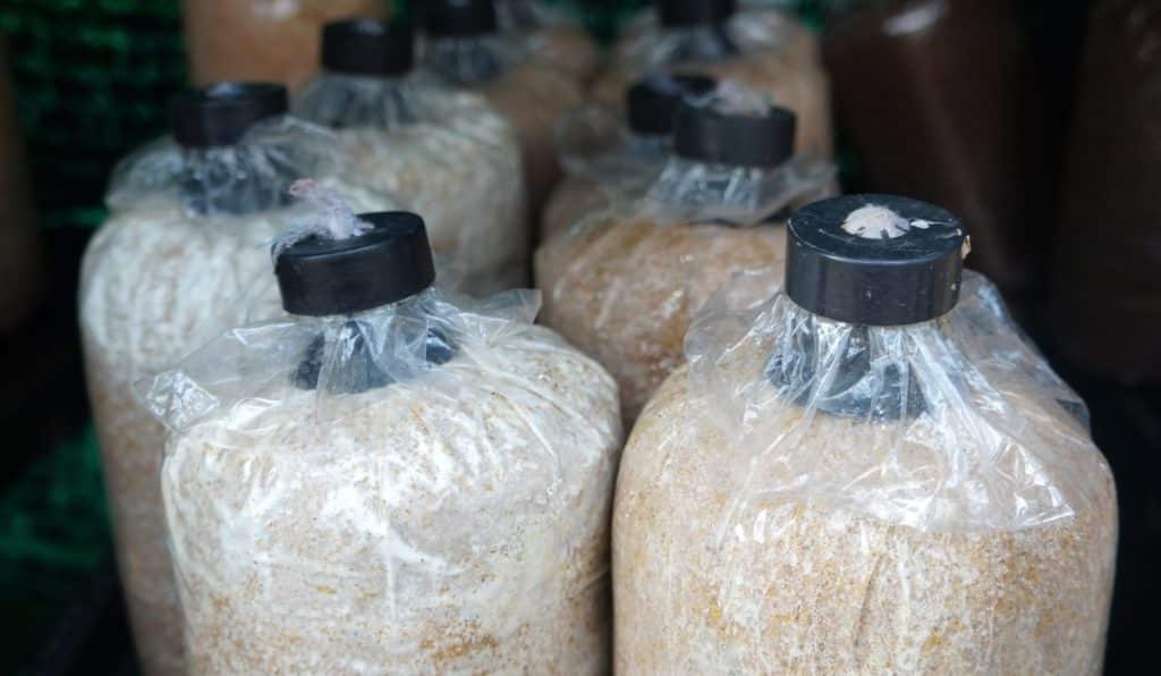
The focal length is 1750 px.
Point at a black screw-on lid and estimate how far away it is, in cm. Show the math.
Pixel: (874, 260)
Edge pixels: (786, 255), (963, 262)
Size in the image = sqrt((963 - 786)^2 + (262 - 255)^2) = 177 px
True size: about 3.6 cm
Depth = focal length * true size / size in the image = 1750 * 3.6 / 177 = 35.6 cm
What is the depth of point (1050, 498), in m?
0.356
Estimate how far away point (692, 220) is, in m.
0.492
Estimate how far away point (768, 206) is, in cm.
49.0
